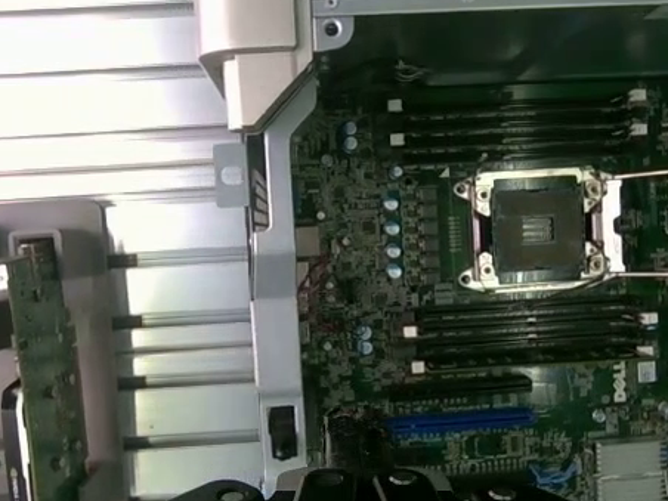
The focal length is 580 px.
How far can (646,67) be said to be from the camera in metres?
0.338

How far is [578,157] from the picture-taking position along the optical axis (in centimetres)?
36.0

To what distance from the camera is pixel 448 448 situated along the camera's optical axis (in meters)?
0.364

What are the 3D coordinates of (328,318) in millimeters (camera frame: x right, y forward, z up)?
(-3, 357, -42)

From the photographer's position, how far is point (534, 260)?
0.361 m

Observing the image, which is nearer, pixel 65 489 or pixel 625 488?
pixel 65 489

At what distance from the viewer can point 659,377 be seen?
0.368 metres

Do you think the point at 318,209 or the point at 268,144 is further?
the point at 318,209

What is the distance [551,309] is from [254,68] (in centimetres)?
24.7

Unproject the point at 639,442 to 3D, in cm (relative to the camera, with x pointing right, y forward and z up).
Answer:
(19.4, 36.6, -12.2)

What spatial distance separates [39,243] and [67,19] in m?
0.150

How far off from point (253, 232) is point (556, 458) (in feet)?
0.863

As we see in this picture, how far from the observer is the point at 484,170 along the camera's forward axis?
1.179 ft

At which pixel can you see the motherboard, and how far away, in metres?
(361, 194), 0.358 metres

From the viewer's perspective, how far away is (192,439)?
0.376m

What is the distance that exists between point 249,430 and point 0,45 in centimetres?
29.4

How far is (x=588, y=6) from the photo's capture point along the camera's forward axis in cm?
21.4
